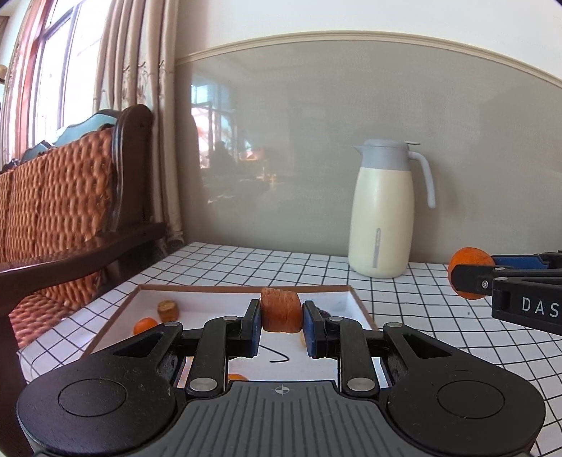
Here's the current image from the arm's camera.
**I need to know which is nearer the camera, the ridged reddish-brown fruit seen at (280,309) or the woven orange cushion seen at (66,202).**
Going with the ridged reddish-brown fruit.

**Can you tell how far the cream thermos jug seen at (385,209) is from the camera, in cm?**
The cream thermos jug seen at (385,209) sits about 49.1 centimetres away.

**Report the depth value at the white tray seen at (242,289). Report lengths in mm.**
397 millimetres.

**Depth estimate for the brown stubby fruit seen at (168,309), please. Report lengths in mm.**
About 364 millimetres from the camera.

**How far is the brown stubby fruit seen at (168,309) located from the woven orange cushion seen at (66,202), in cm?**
Looks like 61.0 centimetres.

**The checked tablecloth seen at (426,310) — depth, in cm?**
Maybe 39.6 centimetres.

